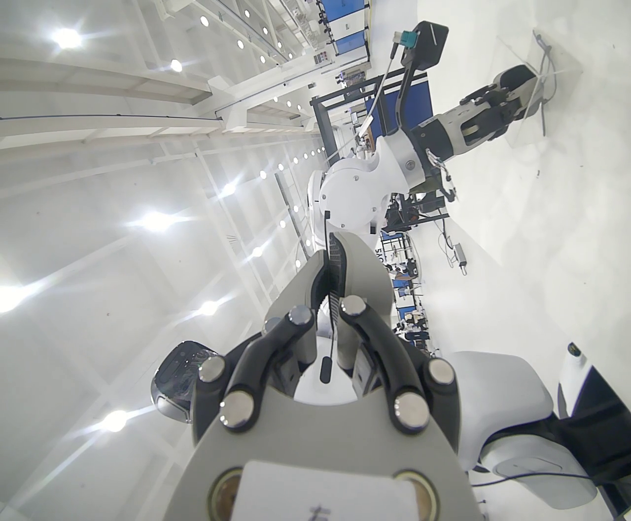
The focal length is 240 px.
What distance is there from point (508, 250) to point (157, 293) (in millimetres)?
4256

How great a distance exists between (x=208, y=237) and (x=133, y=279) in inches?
55.60

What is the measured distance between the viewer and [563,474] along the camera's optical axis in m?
0.389

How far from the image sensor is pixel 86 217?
2813 millimetres

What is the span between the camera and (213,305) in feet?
13.739

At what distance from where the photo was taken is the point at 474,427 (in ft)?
1.399

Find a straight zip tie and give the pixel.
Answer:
(326, 370)

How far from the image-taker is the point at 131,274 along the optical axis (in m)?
3.219

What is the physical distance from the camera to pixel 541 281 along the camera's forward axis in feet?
1.131

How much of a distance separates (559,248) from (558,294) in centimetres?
6.8

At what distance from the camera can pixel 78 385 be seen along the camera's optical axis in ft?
8.714

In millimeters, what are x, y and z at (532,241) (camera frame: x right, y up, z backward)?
(308, 10, -346)

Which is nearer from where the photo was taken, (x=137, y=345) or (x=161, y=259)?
(x=137, y=345)

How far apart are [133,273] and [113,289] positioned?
1.071 feet

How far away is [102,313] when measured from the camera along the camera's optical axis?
289.8 cm

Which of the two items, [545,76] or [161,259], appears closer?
[545,76]

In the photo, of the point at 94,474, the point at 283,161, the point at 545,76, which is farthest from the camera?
the point at 283,161

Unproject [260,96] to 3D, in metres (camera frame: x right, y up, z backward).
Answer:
(-1.325, 3.136, -4.790)
